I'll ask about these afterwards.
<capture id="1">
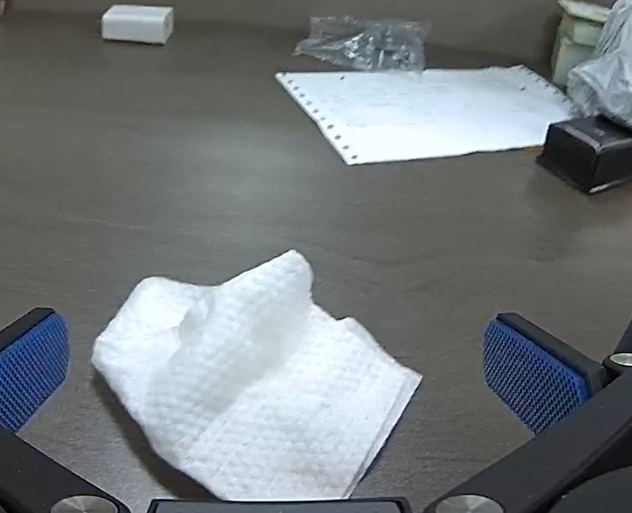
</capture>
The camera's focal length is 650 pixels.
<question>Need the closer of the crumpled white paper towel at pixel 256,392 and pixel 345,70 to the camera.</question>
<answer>The crumpled white paper towel at pixel 256,392.</answer>
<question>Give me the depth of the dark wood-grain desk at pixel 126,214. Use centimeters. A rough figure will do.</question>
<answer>30 cm.</answer>
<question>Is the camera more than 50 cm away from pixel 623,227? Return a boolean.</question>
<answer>False</answer>
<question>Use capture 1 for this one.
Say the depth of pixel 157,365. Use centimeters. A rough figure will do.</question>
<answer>21 cm.</answer>
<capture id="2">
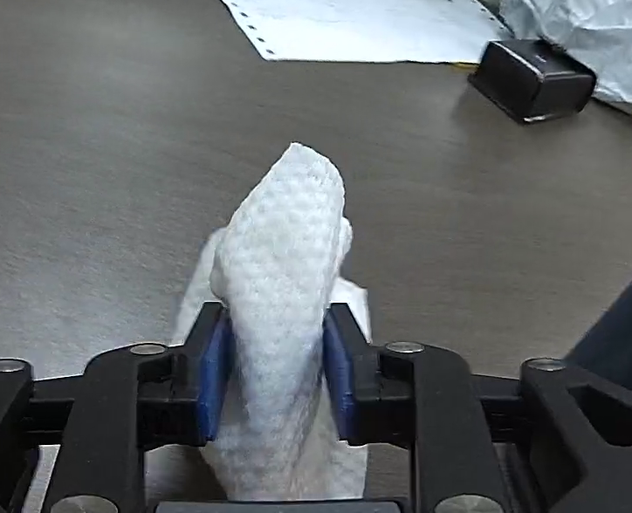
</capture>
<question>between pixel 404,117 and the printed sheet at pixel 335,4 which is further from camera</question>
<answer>The printed sheet at pixel 335,4.</answer>
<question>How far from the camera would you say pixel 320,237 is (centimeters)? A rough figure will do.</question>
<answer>13 cm.</answer>
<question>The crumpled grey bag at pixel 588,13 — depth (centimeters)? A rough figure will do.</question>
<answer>40 cm.</answer>
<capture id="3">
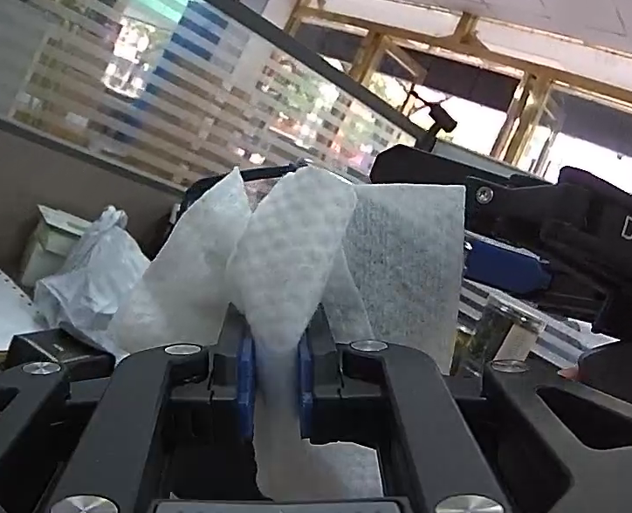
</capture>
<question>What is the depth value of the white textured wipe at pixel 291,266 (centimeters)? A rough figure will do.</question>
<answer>13 cm.</answer>
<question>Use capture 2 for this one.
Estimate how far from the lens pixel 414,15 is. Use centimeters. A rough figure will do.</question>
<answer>41 cm.</answer>
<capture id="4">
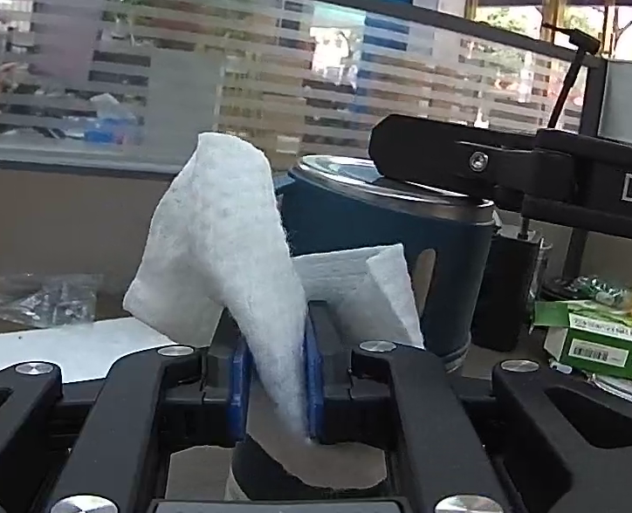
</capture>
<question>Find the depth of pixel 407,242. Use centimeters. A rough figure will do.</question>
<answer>16 cm.</answer>
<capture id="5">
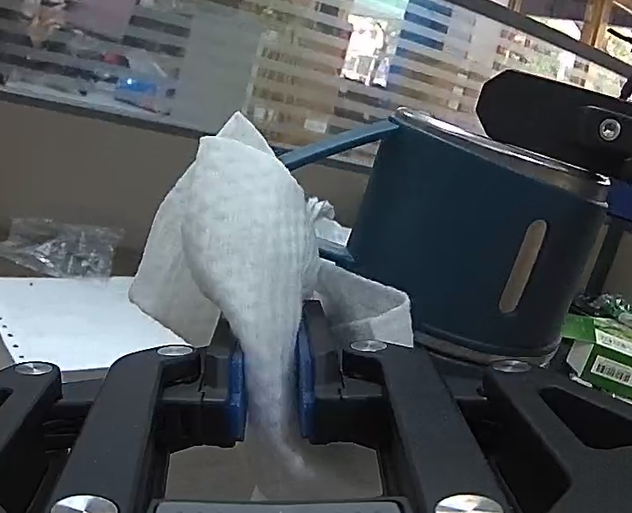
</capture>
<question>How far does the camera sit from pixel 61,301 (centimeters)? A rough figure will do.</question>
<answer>46 cm.</answer>
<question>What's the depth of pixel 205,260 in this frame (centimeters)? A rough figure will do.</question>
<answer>13 cm.</answer>
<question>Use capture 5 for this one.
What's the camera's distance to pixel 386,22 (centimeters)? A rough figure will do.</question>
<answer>62 cm.</answer>
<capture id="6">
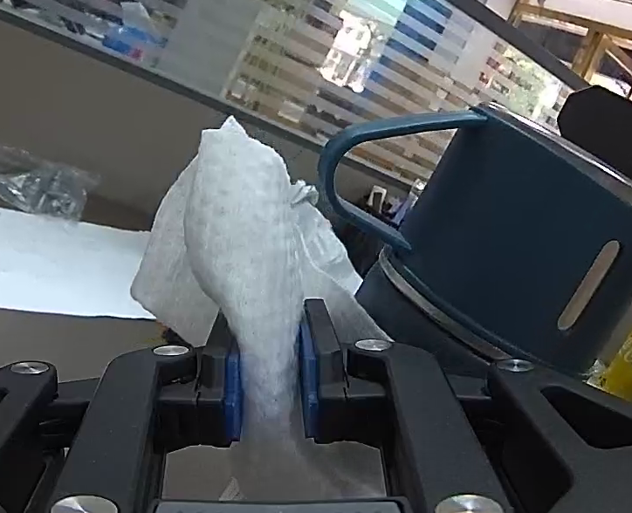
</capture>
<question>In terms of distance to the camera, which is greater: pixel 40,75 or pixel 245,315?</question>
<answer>Pixel 40,75.</answer>
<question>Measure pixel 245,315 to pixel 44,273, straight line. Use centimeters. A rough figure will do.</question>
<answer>33 cm.</answer>
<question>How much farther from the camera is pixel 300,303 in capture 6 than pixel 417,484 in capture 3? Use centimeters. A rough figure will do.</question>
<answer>6 cm.</answer>
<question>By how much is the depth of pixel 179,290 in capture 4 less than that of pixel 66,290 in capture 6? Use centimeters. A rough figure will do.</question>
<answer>26 cm.</answer>
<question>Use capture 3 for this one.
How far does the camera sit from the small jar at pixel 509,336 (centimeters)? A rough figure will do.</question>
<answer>78 cm.</answer>
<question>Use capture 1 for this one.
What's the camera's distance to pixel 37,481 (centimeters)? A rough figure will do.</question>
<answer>7 cm.</answer>
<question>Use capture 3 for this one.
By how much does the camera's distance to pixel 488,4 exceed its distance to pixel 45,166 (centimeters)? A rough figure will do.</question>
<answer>366 cm.</answer>
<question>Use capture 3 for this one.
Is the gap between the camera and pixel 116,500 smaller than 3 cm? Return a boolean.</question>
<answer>False</answer>
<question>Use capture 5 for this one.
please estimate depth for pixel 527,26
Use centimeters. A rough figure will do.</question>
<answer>69 cm.</answer>
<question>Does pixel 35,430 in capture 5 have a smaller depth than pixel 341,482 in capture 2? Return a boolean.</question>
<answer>True</answer>
